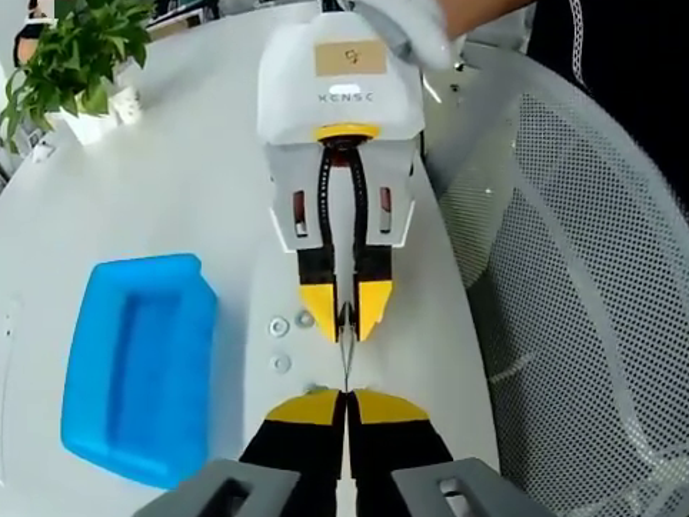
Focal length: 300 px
what depth is point 130,116 at
Report lengths in centimeters. -> 45.4 centimetres
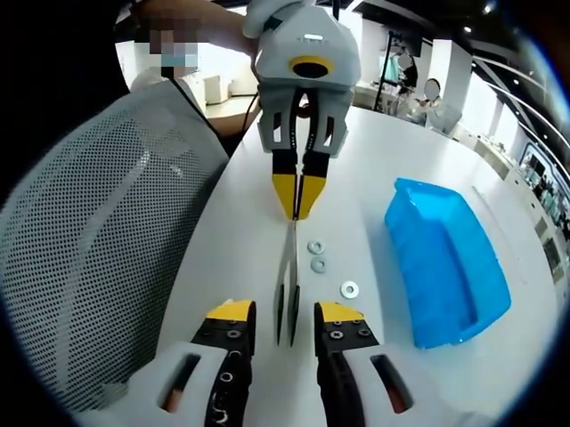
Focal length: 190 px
what depth is point 370,264 at
Report lengths in centimeters. -> 16.1 centimetres
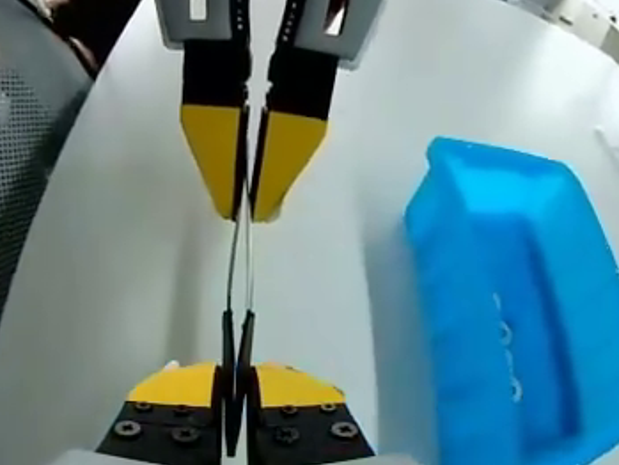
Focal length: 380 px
what depth is point 141,174 at
Report lengths in centimeters. -> 19.3 centimetres
